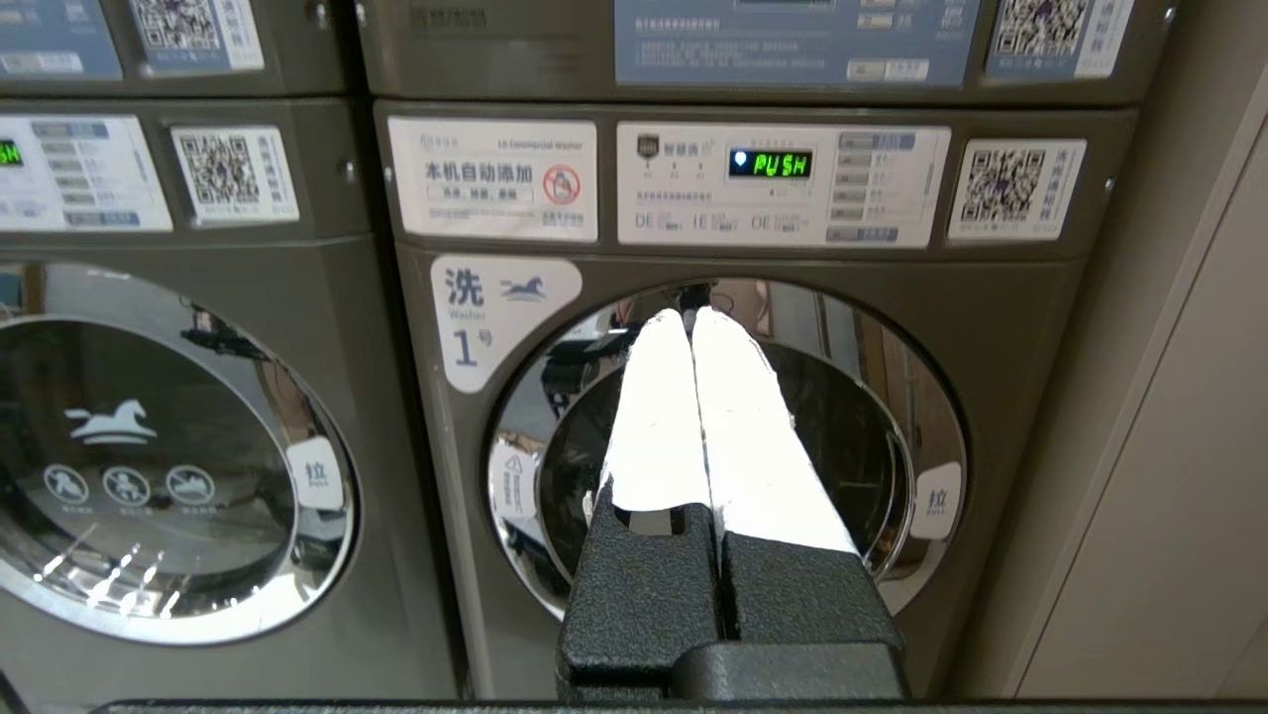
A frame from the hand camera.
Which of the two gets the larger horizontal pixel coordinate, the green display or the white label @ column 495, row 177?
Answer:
the green display
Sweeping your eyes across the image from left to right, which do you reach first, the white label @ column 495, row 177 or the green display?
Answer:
the white label
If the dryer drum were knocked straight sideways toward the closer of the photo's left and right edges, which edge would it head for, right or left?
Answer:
right
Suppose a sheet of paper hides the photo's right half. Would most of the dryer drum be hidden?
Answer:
yes
